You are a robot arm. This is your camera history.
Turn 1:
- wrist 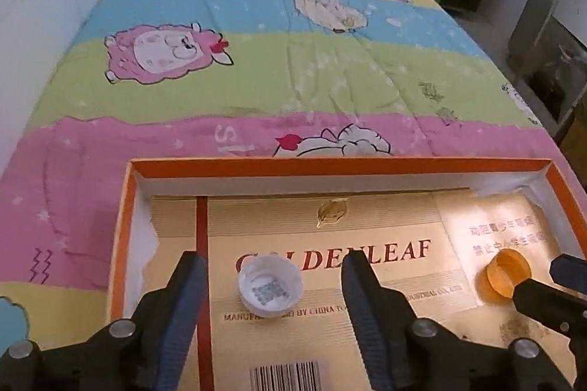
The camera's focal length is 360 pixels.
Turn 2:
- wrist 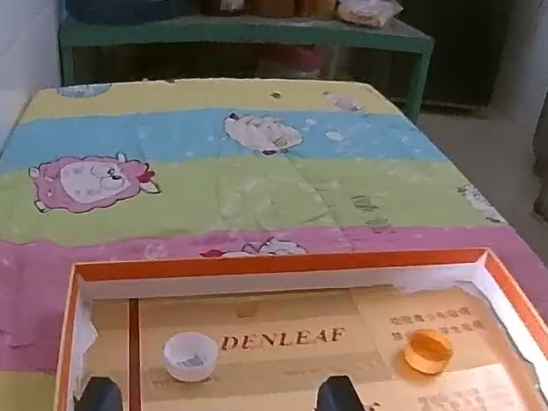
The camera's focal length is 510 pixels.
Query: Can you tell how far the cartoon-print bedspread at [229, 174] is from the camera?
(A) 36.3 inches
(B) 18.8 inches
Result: (B) 18.8 inches
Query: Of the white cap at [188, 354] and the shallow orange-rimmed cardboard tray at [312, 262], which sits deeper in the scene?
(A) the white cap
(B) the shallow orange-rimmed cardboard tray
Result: (B) the shallow orange-rimmed cardboard tray
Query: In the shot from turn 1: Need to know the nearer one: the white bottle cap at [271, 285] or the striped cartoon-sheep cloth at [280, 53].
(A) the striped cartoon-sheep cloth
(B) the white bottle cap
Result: (B) the white bottle cap
